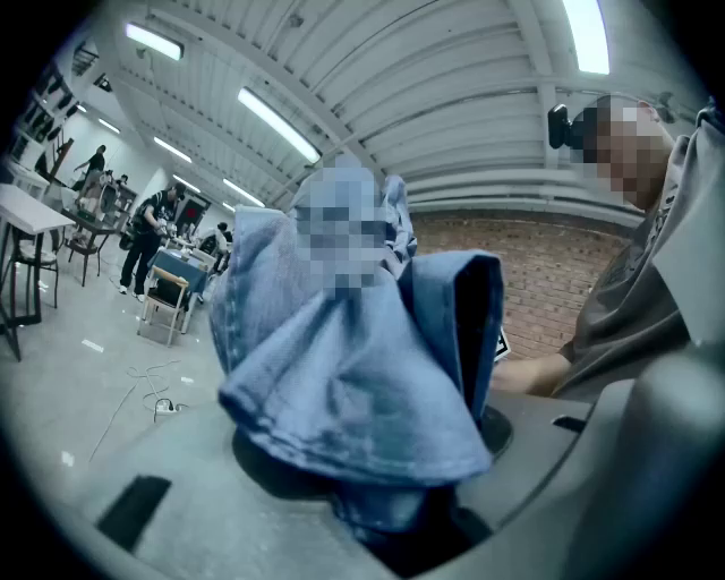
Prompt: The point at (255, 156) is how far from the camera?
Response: Approximately 2.330 m

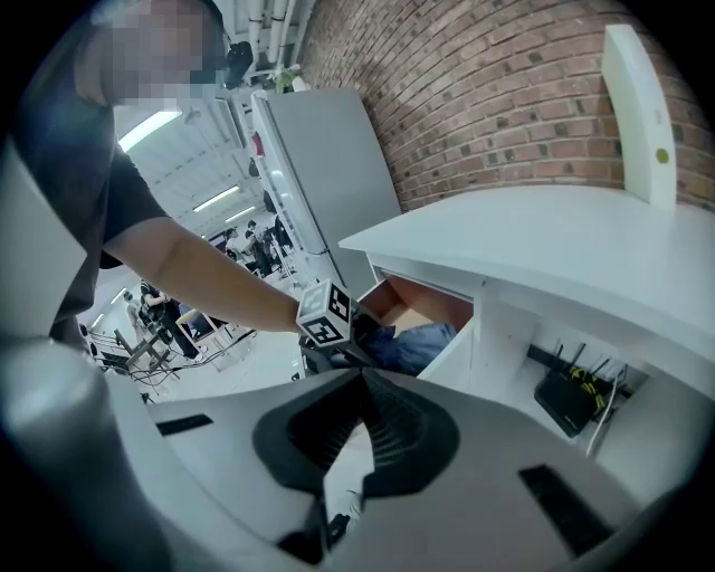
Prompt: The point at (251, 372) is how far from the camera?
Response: Approximately 1.222 m

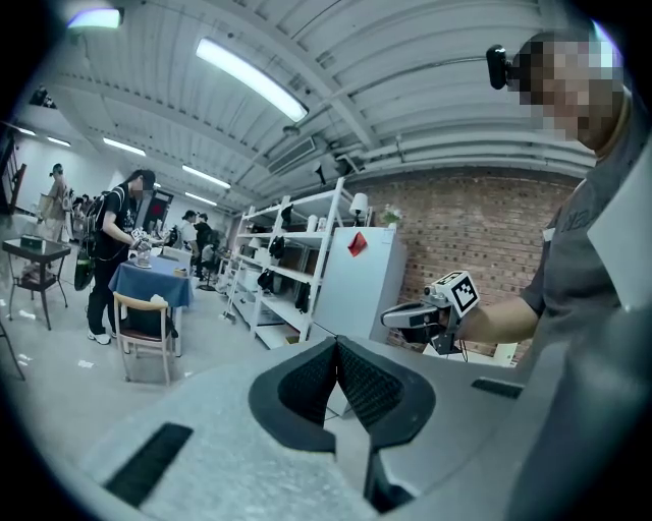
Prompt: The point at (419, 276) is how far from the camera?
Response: Approximately 1.351 m

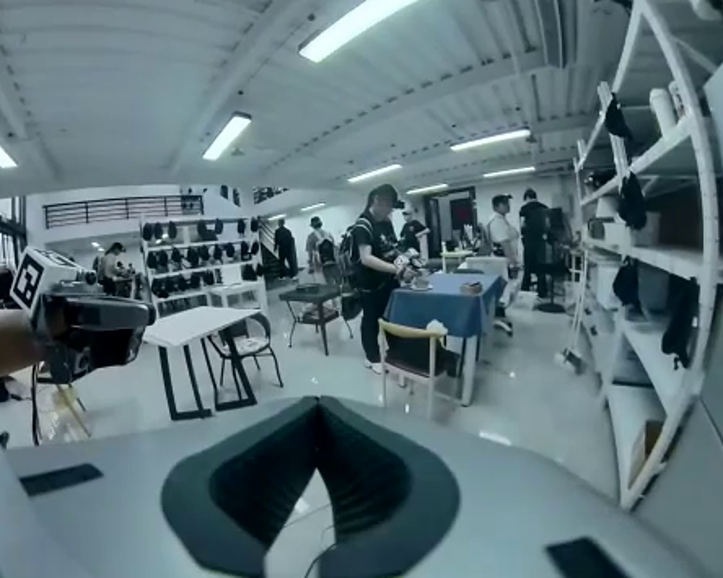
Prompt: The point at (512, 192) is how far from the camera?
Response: Approximately 4.766 m

